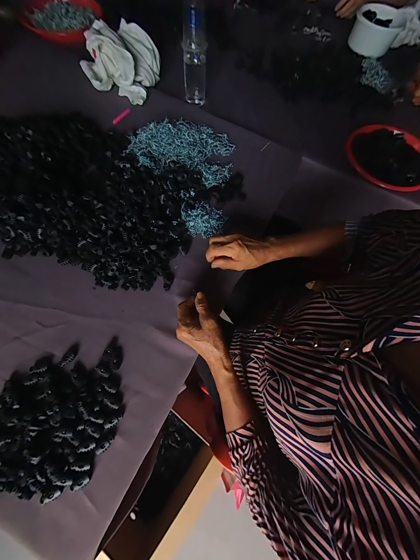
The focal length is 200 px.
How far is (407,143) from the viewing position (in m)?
0.581

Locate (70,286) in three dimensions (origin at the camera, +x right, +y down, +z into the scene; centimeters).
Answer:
(-27.0, 1.2, 39.4)

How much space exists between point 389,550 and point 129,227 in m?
0.473

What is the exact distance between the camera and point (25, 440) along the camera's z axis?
1.006 feet

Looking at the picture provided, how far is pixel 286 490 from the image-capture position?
0.232 metres

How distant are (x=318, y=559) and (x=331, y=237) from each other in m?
0.395

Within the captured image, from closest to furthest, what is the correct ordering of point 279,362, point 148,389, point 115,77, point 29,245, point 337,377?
point 337,377 → point 279,362 → point 148,389 → point 29,245 → point 115,77

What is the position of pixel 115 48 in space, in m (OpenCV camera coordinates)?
(-0.234, -0.573, 0.503)

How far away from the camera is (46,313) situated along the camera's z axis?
0.376m

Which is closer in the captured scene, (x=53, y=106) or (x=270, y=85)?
(x=53, y=106)

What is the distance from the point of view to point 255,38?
71.2cm

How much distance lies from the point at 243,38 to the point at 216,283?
3.008 ft

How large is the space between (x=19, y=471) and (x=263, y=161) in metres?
0.789

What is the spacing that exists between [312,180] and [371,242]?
1.112ft

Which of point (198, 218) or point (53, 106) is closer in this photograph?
point (198, 218)

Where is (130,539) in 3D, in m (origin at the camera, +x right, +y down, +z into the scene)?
(-0.235, 0.767, 0.599)

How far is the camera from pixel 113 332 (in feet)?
1.222

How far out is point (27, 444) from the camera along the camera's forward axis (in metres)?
0.302

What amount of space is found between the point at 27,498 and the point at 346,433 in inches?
17.10

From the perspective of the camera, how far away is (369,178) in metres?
0.530

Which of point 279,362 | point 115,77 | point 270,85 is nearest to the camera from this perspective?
point 279,362

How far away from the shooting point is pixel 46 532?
27.6 centimetres

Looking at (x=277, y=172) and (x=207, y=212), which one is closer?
(x=207, y=212)
